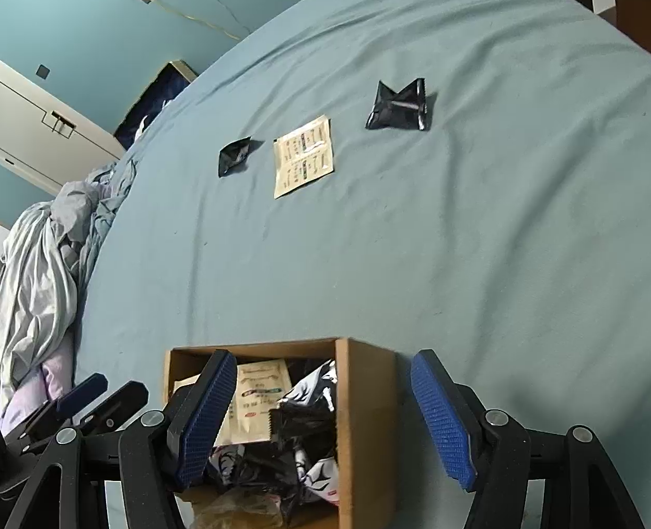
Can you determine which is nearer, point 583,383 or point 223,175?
point 583,383

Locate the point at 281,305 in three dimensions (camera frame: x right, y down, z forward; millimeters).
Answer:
(-41, 38, 296)

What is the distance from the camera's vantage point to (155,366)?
0.373 m

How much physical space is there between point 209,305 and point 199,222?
142 millimetres

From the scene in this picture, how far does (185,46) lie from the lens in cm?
139.0

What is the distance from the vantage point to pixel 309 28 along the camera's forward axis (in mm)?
521

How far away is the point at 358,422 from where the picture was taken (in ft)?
0.512

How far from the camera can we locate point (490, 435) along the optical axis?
2.71 inches

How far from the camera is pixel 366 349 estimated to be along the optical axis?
18.1cm

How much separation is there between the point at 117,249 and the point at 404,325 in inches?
26.06

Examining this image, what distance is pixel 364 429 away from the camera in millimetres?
159

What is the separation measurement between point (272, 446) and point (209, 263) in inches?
10.23

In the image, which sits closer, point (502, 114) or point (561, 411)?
point (561, 411)

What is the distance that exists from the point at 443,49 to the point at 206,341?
0.442 m

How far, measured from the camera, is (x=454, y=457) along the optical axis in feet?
0.238

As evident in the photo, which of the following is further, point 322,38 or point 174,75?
point 174,75

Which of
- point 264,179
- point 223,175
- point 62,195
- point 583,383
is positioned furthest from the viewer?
point 62,195

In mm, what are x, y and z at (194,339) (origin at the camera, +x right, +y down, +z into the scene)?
(-154, 87, 349)

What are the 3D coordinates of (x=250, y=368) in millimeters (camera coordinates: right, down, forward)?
(-55, 76, 223)

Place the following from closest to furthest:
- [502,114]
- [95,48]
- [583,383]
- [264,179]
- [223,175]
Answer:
1. [583,383]
2. [502,114]
3. [264,179]
4. [223,175]
5. [95,48]

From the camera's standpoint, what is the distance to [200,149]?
544 millimetres

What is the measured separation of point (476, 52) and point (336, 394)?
36.9 centimetres

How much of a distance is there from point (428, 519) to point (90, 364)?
66.6 centimetres
